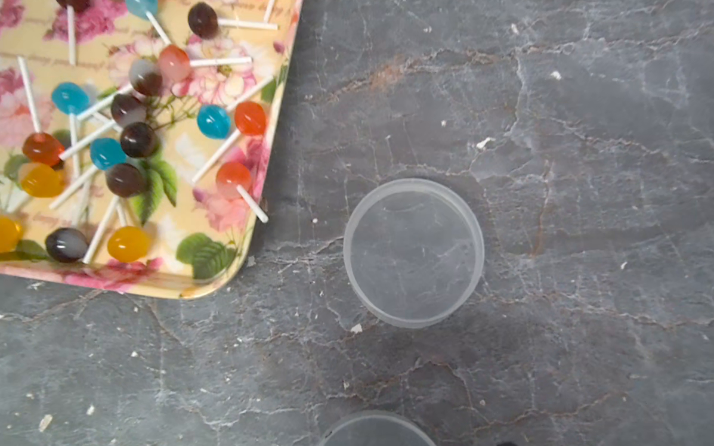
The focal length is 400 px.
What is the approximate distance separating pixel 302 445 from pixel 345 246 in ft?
0.241

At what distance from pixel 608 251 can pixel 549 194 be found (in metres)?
0.031

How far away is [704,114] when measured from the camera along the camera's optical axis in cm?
18.2

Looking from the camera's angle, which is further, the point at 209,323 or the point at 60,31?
the point at 60,31

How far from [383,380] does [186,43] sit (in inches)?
7.02

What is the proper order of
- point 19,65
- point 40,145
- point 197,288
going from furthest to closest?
point 19,65, point 40,145, point 197,288

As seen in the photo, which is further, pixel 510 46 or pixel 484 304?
pixel 510 46

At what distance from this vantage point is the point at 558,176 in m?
0.177

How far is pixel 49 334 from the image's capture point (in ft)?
0.545

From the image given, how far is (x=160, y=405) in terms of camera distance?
0.506 feet

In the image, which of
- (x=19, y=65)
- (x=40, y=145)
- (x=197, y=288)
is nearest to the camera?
(x=197, y=288)

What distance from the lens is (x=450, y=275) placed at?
161 millimetres

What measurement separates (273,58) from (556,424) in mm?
191

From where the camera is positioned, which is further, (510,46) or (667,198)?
(510,46)

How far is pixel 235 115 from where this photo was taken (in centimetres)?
17.9

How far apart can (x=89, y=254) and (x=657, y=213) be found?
0.788ft

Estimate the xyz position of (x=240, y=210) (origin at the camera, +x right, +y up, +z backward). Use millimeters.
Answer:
(-52, 5, -176)

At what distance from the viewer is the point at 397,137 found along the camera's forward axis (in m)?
0.187

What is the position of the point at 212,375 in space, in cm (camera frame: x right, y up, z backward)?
(-5.9, -5.8, -15.7)

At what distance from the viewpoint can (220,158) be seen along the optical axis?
7.21 inches

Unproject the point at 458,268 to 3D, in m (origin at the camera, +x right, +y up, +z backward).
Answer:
(0.041, -0.017, -0.162)

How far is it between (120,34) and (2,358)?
0.153 meters

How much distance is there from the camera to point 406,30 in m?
0.205
